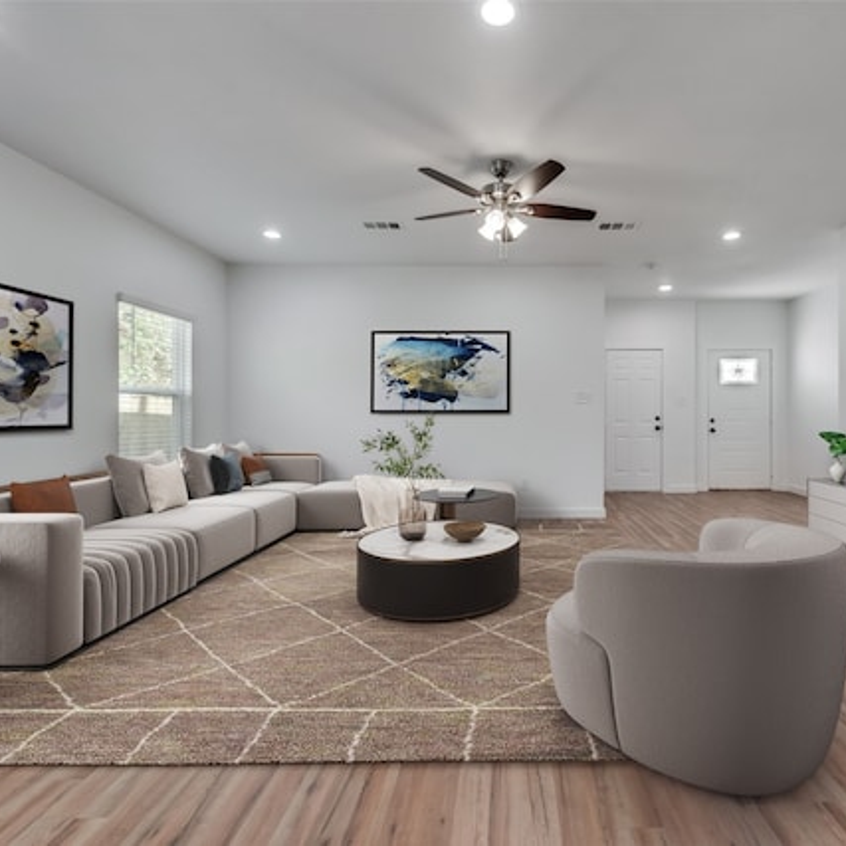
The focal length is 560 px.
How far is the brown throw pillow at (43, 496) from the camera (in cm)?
315.6
